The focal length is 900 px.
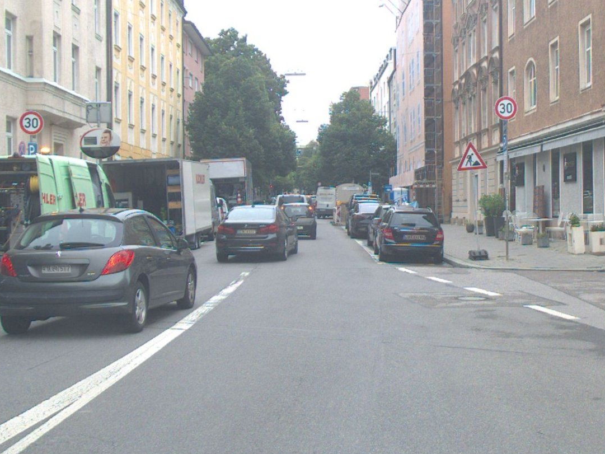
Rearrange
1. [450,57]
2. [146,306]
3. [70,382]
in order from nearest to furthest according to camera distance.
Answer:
[70,382], [146,306], [450,57]

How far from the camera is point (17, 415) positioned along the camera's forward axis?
6961 mm

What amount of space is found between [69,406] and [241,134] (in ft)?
202

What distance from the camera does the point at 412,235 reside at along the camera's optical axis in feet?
78.1

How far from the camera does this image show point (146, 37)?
2331 inches

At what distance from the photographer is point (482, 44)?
45.5 metres

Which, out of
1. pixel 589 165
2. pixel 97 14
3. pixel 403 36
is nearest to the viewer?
pixel 589 165

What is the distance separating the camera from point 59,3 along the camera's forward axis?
122 feet

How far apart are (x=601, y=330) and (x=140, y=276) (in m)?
5.74

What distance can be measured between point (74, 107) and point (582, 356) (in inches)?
1315

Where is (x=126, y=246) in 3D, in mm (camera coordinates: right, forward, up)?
(-2099, 11078, -219)

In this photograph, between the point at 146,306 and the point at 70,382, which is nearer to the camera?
the point at 70,382

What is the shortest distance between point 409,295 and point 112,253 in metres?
5.98

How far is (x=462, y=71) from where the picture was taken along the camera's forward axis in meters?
51.6

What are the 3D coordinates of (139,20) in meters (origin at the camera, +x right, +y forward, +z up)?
(-10.00, 56.37, 12.08)

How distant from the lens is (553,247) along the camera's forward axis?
2609cm

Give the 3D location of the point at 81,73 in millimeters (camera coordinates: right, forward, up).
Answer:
(-9651, 40632, 6435)

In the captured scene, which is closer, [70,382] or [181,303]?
[70,382]

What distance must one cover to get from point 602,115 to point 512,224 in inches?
464

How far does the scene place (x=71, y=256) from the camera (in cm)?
1087

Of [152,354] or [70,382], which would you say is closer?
[70,382]

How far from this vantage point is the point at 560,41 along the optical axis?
30672mm

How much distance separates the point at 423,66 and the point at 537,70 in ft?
83.7
